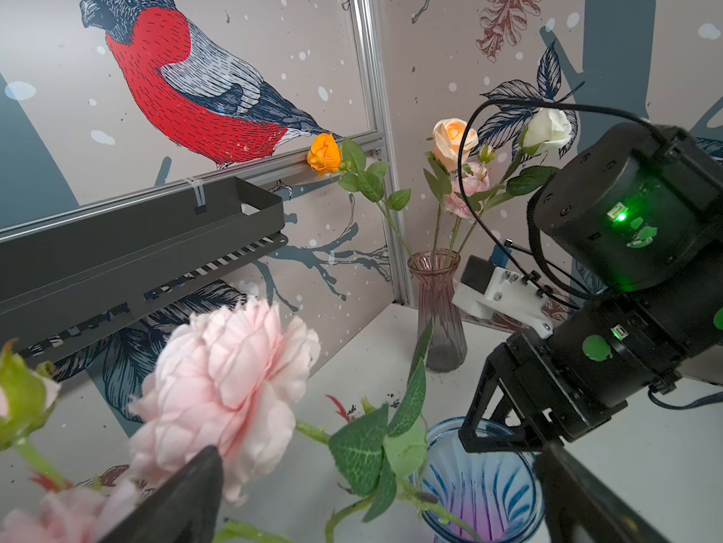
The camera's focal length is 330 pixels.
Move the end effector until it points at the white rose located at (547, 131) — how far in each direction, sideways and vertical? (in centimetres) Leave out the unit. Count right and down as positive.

(21.1, -5.1)

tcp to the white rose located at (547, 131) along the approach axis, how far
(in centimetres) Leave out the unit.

36.5

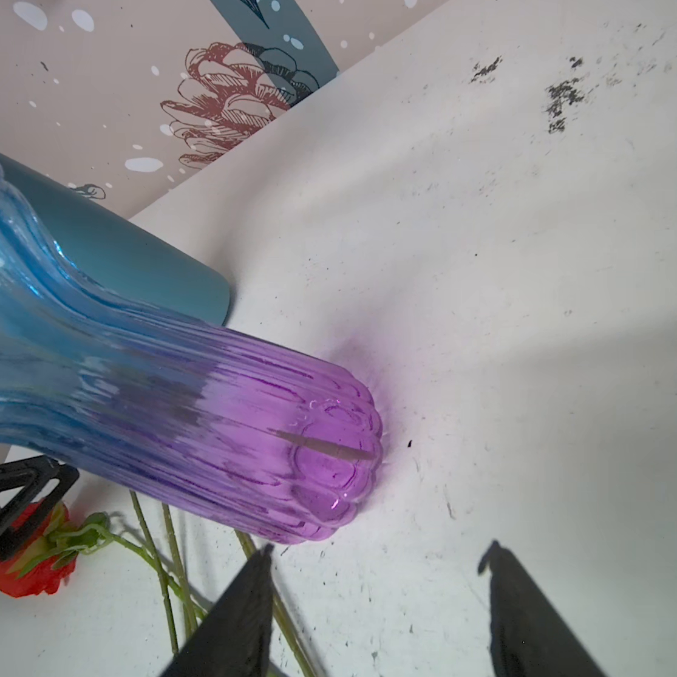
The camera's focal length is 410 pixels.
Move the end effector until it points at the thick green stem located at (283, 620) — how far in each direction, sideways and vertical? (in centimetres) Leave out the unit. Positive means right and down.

(-5.8, 17.2)

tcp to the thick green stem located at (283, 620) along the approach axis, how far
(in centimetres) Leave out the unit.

8.9

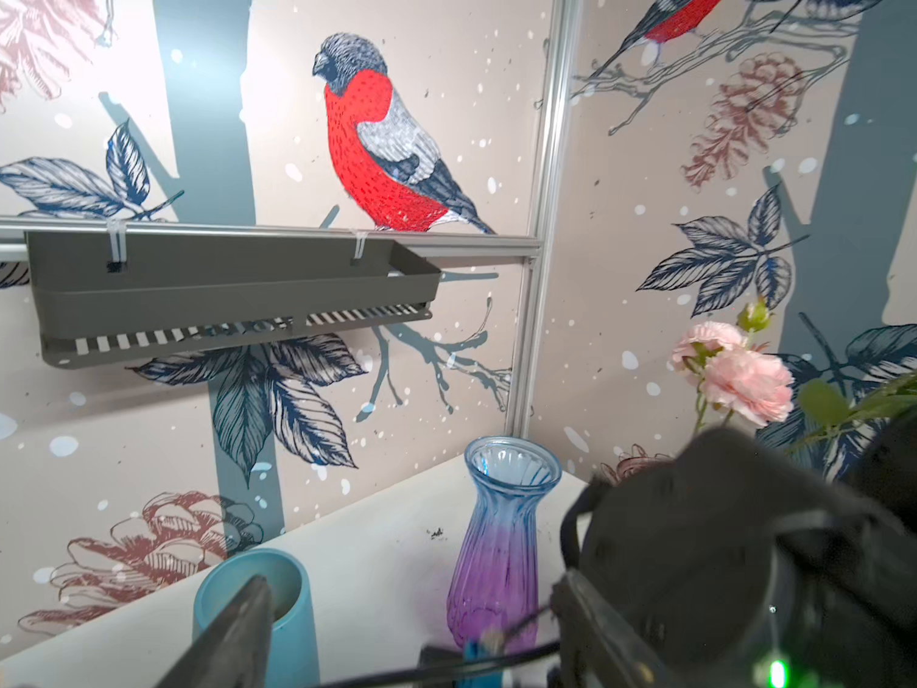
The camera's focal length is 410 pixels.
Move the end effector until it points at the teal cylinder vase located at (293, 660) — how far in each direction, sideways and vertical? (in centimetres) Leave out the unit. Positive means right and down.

(-7.3, 19.5)

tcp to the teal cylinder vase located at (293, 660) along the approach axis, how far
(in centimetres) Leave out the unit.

9.4

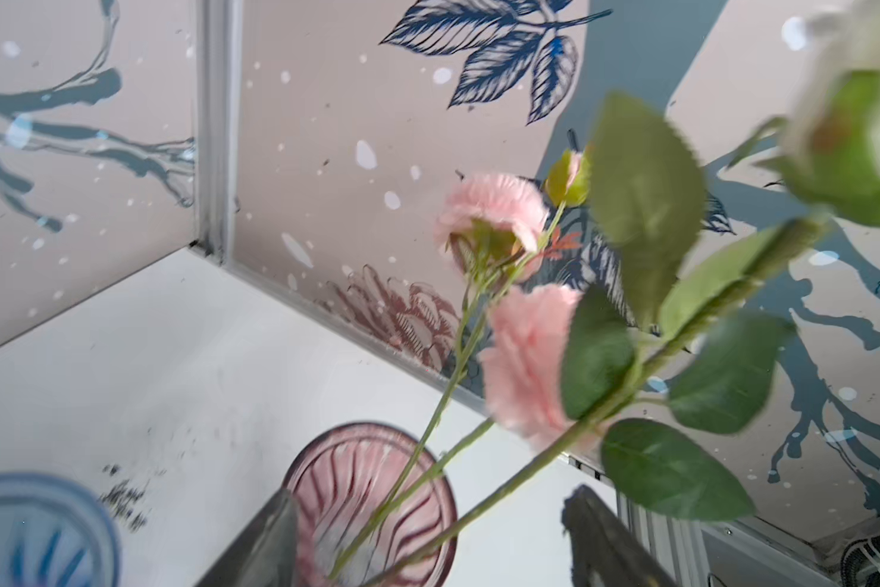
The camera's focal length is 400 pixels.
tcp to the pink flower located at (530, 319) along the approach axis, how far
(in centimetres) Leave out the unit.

8.8

